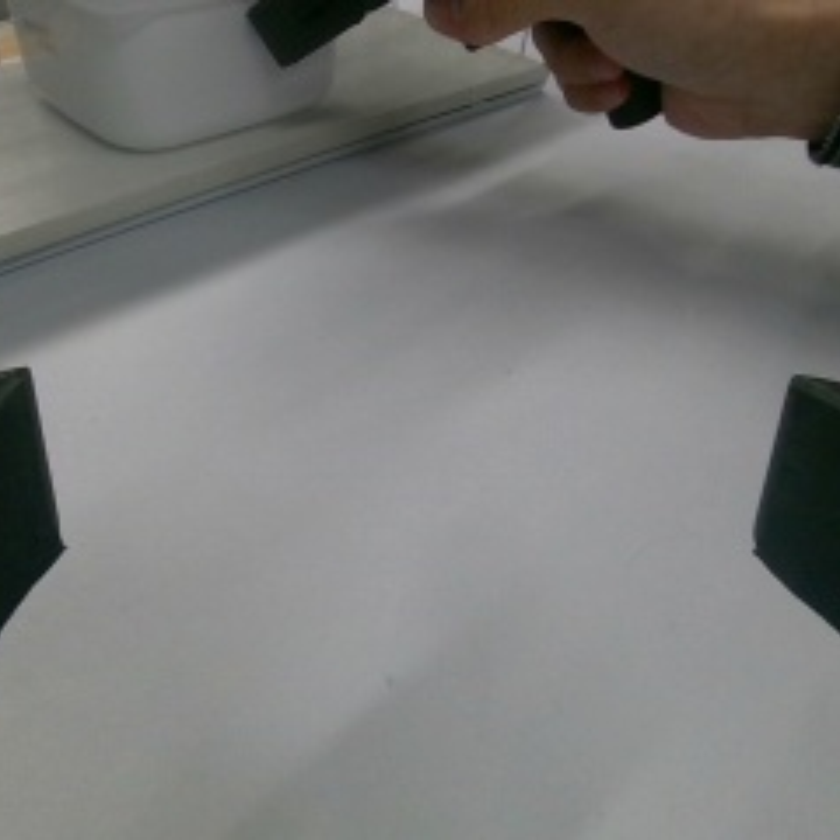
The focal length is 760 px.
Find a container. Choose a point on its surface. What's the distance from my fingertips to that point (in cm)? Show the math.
Where the fingertips would meet: pixel (421, 433), depth ≈ 11.2 cm
Container: pixel (159, 71), depth ≈ 28.0 cm
Forward = object depth - fingertip depth = 28.0 - 11.2 = 16.8 cm
Right of the fingertips ≈ -8.2 cm
Down from the fingertips ≈ -13.1 cm
Straight-line distance = sqrt(forward^2 + right^2 + down^2) = sqrt(16.8^2 + (-8.2)^2 + (-13.1)^2) = 22.8 cm
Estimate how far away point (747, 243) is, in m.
0.318
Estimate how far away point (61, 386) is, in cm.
22.7
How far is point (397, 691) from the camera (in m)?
0.164
